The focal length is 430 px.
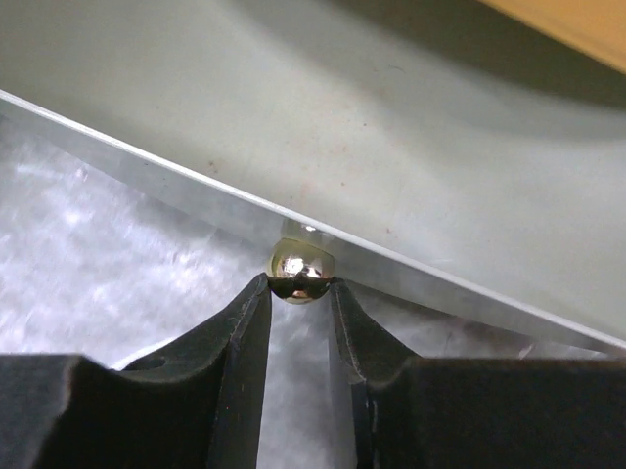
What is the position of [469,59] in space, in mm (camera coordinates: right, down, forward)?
(69, -78, 187)

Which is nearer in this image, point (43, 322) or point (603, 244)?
point (603, 244)

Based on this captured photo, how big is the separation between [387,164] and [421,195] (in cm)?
2.0

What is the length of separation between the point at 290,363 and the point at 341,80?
0.13 metres

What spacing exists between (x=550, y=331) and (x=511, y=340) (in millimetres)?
82

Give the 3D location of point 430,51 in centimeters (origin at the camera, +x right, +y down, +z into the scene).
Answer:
(5.3, -8.3, 19.1)

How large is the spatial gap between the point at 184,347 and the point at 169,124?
0.334ft

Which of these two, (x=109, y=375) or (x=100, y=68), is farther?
(x=100, y=68)

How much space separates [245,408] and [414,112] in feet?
0.48

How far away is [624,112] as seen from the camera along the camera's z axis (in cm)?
14.6

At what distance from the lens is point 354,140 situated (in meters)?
0.19

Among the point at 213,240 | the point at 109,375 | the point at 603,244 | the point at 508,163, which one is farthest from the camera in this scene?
the point at 213,240

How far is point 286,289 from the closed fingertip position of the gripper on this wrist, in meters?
0.02

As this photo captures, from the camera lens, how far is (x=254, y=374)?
0.11m

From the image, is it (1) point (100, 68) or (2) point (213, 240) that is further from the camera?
(2) point (213, 240)

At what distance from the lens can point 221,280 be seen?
193 millimetres

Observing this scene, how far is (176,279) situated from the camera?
19.0 cm

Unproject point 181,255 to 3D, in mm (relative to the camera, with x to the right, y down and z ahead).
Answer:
(-60, 10, 193)

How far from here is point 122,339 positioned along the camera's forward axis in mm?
183

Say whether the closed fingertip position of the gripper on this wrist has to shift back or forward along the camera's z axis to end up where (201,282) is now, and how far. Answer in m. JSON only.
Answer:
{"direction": "forward", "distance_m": 0.042}

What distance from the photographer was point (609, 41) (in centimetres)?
12.1

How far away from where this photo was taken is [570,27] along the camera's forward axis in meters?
0.12

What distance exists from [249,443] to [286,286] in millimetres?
47

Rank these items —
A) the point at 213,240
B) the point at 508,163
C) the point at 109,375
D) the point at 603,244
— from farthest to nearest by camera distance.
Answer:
1. the point at 213,240
2. the point at 508,163
3. the point at 603,244
4. the point at 109,375

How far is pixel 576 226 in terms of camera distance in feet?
0.48

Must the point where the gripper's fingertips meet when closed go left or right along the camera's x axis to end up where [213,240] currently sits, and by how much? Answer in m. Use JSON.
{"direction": "left", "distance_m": 0.041}

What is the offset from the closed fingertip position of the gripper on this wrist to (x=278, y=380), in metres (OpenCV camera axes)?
(-0.011, 0.047, 0.040)
